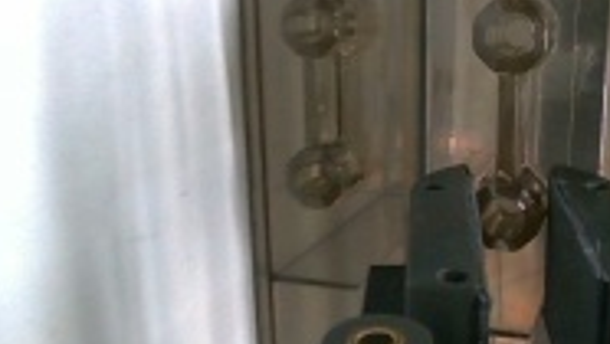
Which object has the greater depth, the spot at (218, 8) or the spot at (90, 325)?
The spot at (218, 8)
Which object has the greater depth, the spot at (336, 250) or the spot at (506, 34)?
The spot at (336, 250)
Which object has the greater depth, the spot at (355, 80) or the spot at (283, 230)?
The spot at (283, 230)
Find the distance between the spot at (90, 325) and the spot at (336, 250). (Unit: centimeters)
3.8 centimetres
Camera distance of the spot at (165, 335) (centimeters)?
12.1 centimetres
